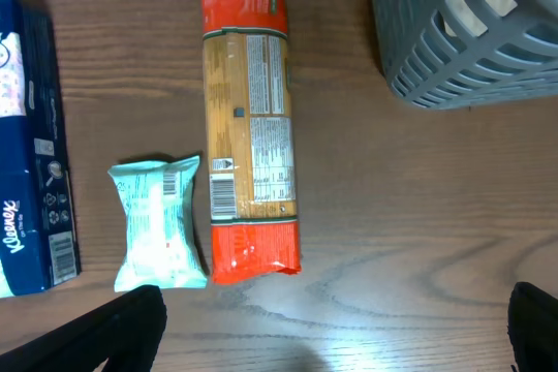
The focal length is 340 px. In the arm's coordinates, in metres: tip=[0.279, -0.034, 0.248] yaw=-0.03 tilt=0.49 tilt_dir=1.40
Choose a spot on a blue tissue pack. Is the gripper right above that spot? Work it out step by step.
Blue tissue pack: pixel (34, 251)
Going straight down, the gripper lands at: (303, 225)
Offset right in the image ≈ -0.233 m
Offset up in the image ≈ -0.019 m
Image right, in the arm's axes = (cos(yaw), sin(yaw)) = (cos(-0.03), sin(-0.03)) = (1.000, -0.030)
Image up, in the arm's axes = (-sin(yaw), cos(yaw)) = (0.030, 1.000)
Move = offset right × image right + offset up × image up = -0.233 × (1.000, -0.030) + (-0.019) × (0.030, 1.000) = (-0.234, -0.012) m
Goal = tip + move = (0.279, -0.034) + (-0.234, -0.012) = (0.045, -0.046) m
Length of the move = √((-0.234)² + (-0.012)²) = 0.234 m
Lined up (within 0.02 m)? 0.234 ≥ 0.02, so no
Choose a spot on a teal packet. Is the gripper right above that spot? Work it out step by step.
Teal packet: pixel (153, 182)
Going straight down, the gripper lands at: (303, 225)
Offset right in the image ≈ -0.141 m
Offset up in the image ≈ 0.043 m
Image right, in the arm's axes = (cos(yaw), sin(yaw)) = (cos(-0.03), sin(-0.03)) = (1.000, -0.030)
Image up, in the arm's axes = (-sin(yaw), cos(yaw)) = (0.030, 1.000)
Move = offset right × image right + offset up × image up = -0.141 × (1.000, -0.030) + 0.043 × (0.030, 1.000) = (-0.140, 0.047) m
Goal = tip + move = (0.279, -0.034) + (-0.140, 0.047) = (0.139, 0.013) m
Length of the move = √((-0.140)² + 0.047²) = 0.148 m
Lined up (within 0.02 m)? 0.148 ≥ 0.02, so no
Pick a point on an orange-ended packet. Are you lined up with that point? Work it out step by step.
Orange-ended packet: pixel (245, 29)
Going straight down, the gripper lands at: (303, 225)
Offset right in the image ≈ -0.057 m
Offset up in the image ≈ 0.185 m
Image right, in the arm's axes = (cos(yaw), sin(yaw)) = (cos(-0.03), sin(-0.03)) = (1.000, -0.030)
Image up, in the arm's axes = (-sin(yaw), cos(yaw)) = (0.030, 1.000)
Move = offset right × image right + offset up × image up = -0.057 × (1.000, -0.030) + 0.185 × (0.030, 1.000) = (-0.051, 0.187) m
Goal = tip + move = (0.279, -0.034) + (-0.051, 0.187) = (0.228, 0.153) m
Length of the move = √((-0.051)² + 0.187²) = 0.194 m
Lined up (within 0.02 m)? 0.194 ≥ 0.02, so no
